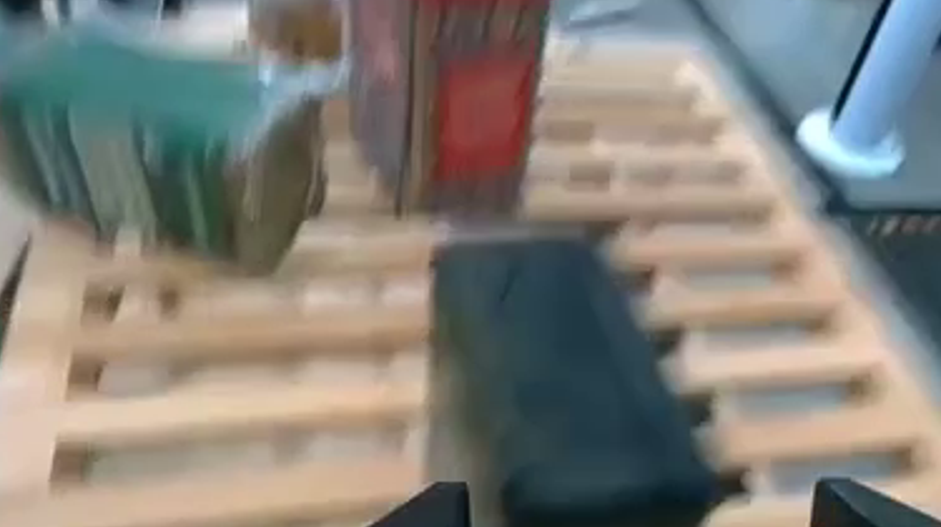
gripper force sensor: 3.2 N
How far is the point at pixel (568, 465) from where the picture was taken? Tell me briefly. About 113 millimeters.
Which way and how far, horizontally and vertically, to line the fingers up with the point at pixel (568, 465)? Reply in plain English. 10 millimeters to the left and 6 millimeters up to line up with the point at pixel (568, 465).
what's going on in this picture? it's a blurry view from a gripper over a slatted wooden surface, with a long dark block-like item, a red and brown boxy item and a green-topped item on it.
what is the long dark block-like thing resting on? a slatted wooden surface
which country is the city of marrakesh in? morocco
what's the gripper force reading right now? the gripper force sensor reads 3.2 N.
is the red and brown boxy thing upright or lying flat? upright
